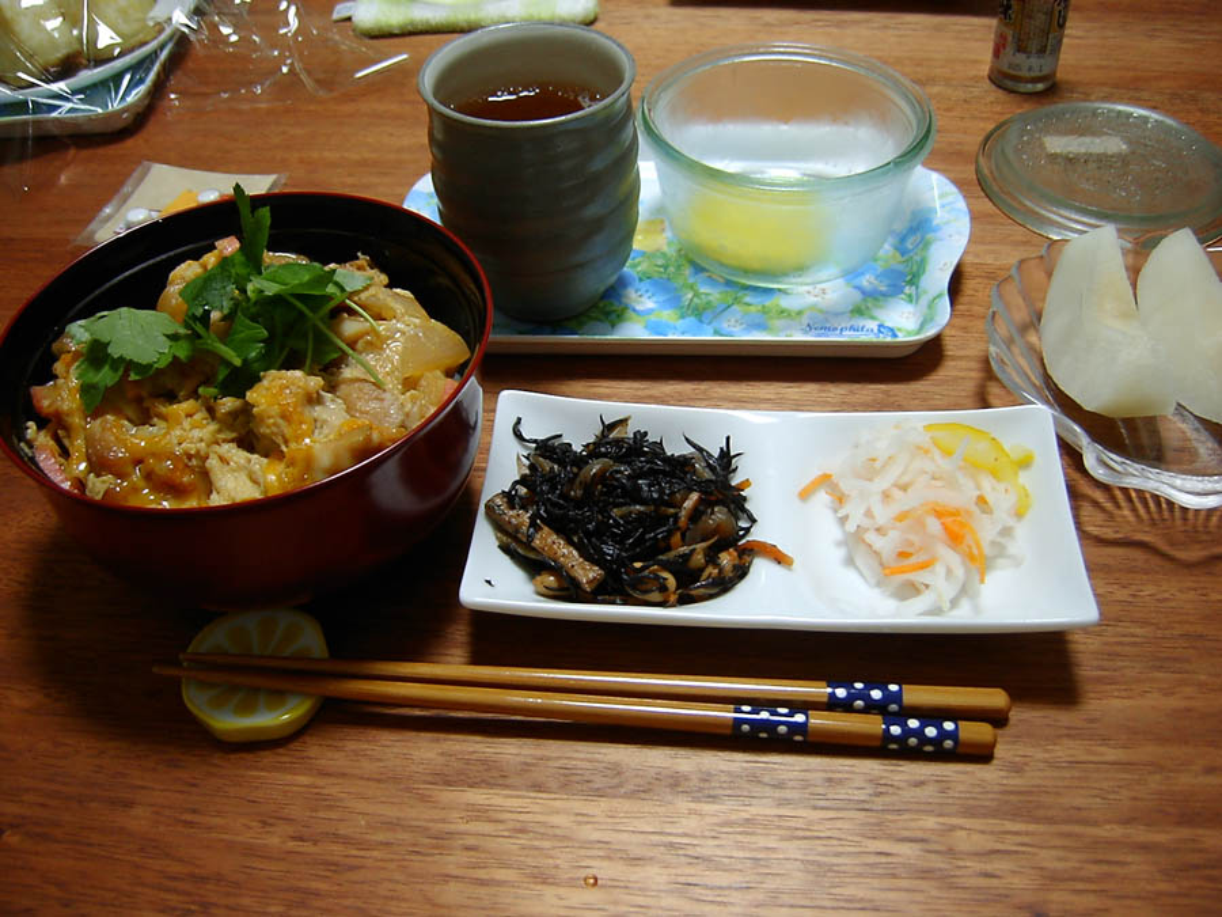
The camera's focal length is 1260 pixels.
The white rectangular plate at (801, 522) appears at a camera distance of 383mm.
In this photo, of the wooden chopstick at (636, 712) and the floral serving tray, the one closer to the camera is the wooden chopstick.
Measured point to point, the green herb garnish at (247, 307) and the blue polka dot chopstick at (644, 701) are 155mm apart.
Taking depth into account, the white rectangular plate at (801, 522) and the wooden chopstick at (636, 712) are 85mm apart.
The segment joining the floral serving tray at (762, 313) and the hijiki seaweed dish at (626, 518) has a length of 122mm.
Judging by eye, the hijiki seaweed dish is 373mm from the camera.
The depth of the blue polka dot chopstick at (644, 701) is 340mm.
